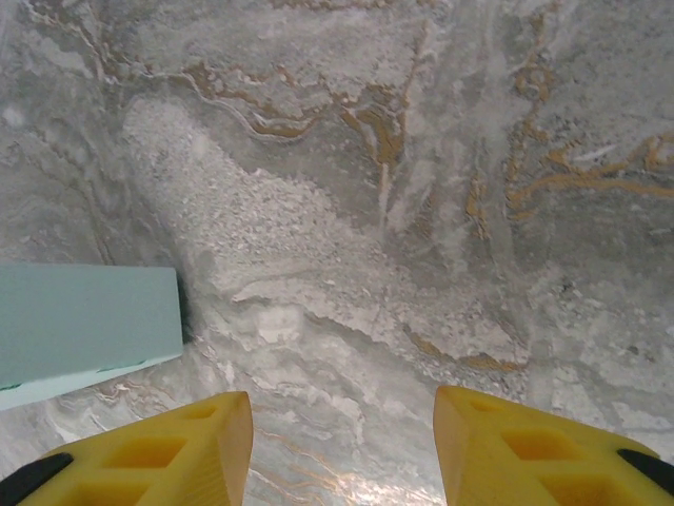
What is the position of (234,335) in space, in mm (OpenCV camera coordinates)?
(-46, 37, 183)

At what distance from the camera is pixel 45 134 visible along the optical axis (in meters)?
0.269

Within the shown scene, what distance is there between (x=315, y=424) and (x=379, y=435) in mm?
28

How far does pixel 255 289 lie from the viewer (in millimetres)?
176

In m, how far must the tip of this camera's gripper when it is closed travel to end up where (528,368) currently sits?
0.063

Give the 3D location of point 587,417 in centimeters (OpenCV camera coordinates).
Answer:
(7.0, 4.6, 11.4)

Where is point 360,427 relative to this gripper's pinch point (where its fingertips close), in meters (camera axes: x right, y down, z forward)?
(0.007, 0.029, 0.057)

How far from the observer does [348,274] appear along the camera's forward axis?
0.504 feet

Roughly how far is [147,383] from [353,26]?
0.196m

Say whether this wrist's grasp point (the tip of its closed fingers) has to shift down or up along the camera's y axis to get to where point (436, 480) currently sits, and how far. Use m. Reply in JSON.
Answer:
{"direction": "down", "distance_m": 0.040}

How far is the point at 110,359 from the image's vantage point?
15.5cm

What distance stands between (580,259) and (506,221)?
0.023m

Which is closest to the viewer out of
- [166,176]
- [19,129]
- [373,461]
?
[373,461]

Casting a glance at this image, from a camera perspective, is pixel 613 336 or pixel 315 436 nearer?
pixel 613 336

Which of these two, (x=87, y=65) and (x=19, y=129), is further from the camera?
(x=19, y=129)

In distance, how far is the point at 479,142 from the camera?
129 millimetres

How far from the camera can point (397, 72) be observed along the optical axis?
0.143 meters

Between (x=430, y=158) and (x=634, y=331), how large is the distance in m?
0.077

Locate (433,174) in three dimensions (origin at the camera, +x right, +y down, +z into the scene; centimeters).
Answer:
(3.2, -2.6, 13.7)

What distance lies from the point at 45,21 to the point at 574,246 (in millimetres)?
337

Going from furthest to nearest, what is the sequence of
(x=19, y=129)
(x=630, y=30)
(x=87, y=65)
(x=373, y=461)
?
(x=19, y=129), (x=87, y=65), (x=373, y=461), (x=630, y=30)

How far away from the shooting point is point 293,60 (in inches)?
6.55

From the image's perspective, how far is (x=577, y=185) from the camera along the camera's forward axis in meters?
0.116

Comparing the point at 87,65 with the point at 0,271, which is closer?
the point at 0,271

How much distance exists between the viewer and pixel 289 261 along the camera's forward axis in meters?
0.167

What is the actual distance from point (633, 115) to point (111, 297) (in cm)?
18.3

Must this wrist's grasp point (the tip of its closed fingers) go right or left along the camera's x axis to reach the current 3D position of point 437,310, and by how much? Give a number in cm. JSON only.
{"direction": "right", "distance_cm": 3.2}
